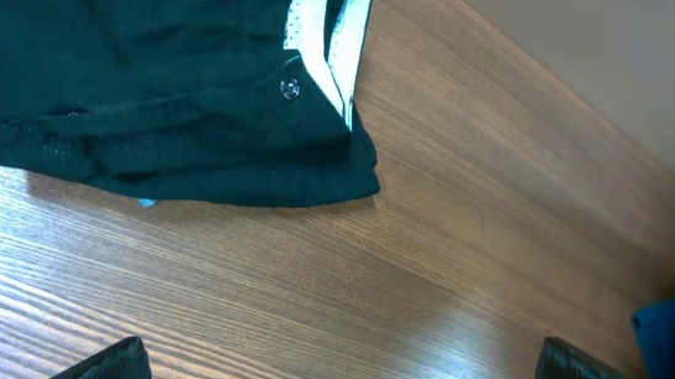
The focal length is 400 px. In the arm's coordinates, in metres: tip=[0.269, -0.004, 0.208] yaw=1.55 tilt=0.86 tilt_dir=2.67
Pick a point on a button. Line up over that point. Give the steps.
Button: pixel (289, 86)
Going straight down, the gripper lands at: (200, 341)
Gap right in the picture ≈ 0.027 m
Gap up in the picture ≈ 0.171 m
Picture right, in the arm's axes = (cos(yaw), sin(yaw)) = (cos(1.55), sin(1.55)) = (0.021, 1.000)
Picture up, in the arm's axes = (-sin(yaw), cos(yaw)) = (-1.000, 0.021)
Move = gap right · picture right + gap up · picture up = 0.027 · (0.021, 1.000) + 0.171 · (-1.000, 0.021) = (-0.170, 0.031) m
Goal = tip + move = (0.269, -0.004) + (-0.170, 0.031) = (0.099, 0.027) m
Length of the move = √((-0.170)² + 0.031²) = 0.173 m
Lined up already (within 0.02 m)? 0.173 ≥ 0.02, so no
